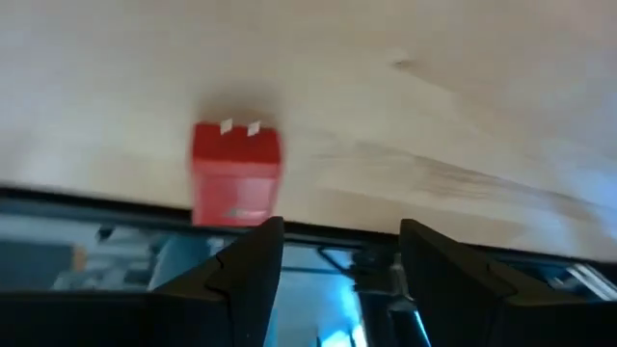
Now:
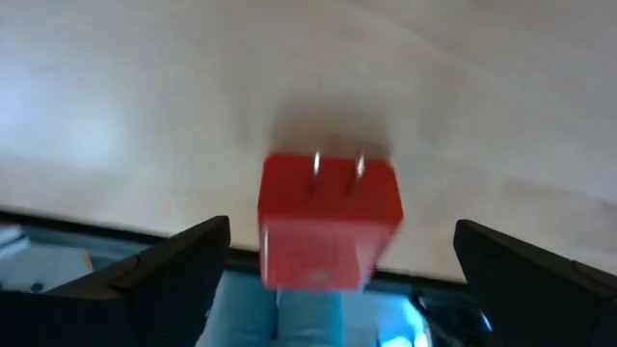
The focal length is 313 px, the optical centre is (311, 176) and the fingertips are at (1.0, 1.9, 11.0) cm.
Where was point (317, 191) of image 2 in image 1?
[229, 145]
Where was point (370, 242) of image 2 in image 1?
[265, 182]
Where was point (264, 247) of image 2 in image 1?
[196, 188]
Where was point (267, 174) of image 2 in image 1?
[194, 135]
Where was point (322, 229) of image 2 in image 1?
[234, 172]
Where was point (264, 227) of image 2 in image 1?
[196, 174]
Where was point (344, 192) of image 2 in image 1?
[247, 146]
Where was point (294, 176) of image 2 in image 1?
[213, 136]
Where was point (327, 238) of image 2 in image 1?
[237, 179]
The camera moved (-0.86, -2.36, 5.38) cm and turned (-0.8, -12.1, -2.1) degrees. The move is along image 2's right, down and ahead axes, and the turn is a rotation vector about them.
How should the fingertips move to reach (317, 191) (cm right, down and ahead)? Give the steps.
Match in image 1: (229, 145)
Lens distortion: small
Without the rotation = (229, 145) rotated by (0.8, 12.1, 2.1) degrees = (298, 140)
Disparity in y = 140 − 191 = -51 px
Pixels from centre = 140 − 176 = -36 px
Depth = (focal length × move down − pixels from centre × move ahead) ÷ disparity = (313 × (-2.36) − (-36) × 5.38) ÷ (-51) = (-738.68 − (-193.68)) ÷ (-51) = -545 ÷ (-51) = 10.7 cm
Right of the camera = (x − centre x) × depth ÷ focal length = (317 − 311) × 10.7 ÷ 313 = 0.2 cm
Down from the camera = (y − centre y) × depth ÷ focal length = (191 − 176) × 10.7 ÷ 313 = 0.5 cm
Offset = (right, down, depth) − fingertips = (0.2, 0.5, 10.7) − (1.0, 1.9, 11.0) = (-0.8, -1.4, -0.3) cm
Is that point where the fingertips would close? maybe
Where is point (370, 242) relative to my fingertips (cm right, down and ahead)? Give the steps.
Match in image 1: (265, 182)
Lens distortion: small
Without the rotation = (265, 182) rotated by (0.8, 12.1, 2.1) degrees = (331, 177)
Disparity in y = 177 − 242 = -65 px
Pixels from centre = 177 − 176 = 1 px
Depth = (focal length × move down − pixels from centre × move ahead) ÷ disparity = (313 × (-2.36) − 1 × 5.38) ÷ (-65) = (-738.68 − 5.38) ÷ (-65) = -744.06 ÷ (-65) = 11.4 cm
Right of the camera = (x − centre x) × depth ÷ focal length = (370 − 311) × 11.4 ÷ 313 = 2.1 cm
Down from the camera = (y − centre y) × depth ÷ focal length = (242 − 176) × 11.4 ÷ 313 = 2.4 cm
Offset = (right, down, depth) − fingertips = (2.1, 2.4, 11.4) − (1.0, 1.9, 11.0) = (1.1, 0.5, 0.4) cm
Is that point where the fingertips would close? yes
